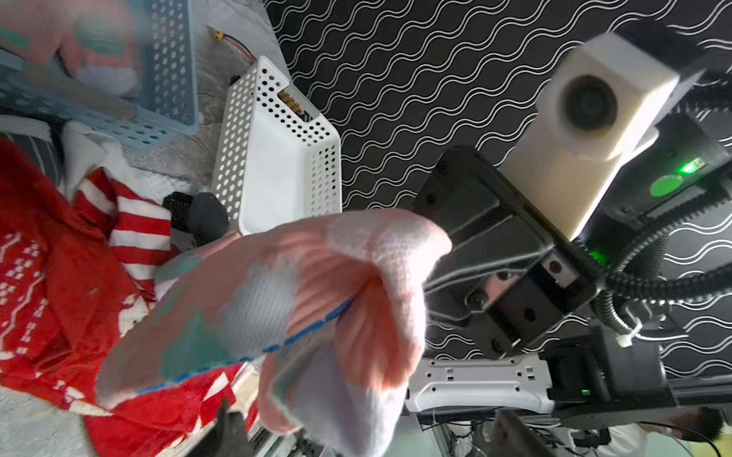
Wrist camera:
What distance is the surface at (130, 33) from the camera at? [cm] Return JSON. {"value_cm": 43.0}
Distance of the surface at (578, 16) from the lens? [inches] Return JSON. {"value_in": 22.5}
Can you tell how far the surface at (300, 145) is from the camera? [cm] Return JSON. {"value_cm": 68.8}
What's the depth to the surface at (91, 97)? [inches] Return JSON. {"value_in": 11.7}
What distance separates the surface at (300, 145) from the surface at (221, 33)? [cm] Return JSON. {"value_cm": 21.3}
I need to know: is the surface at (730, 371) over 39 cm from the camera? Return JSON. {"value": true}
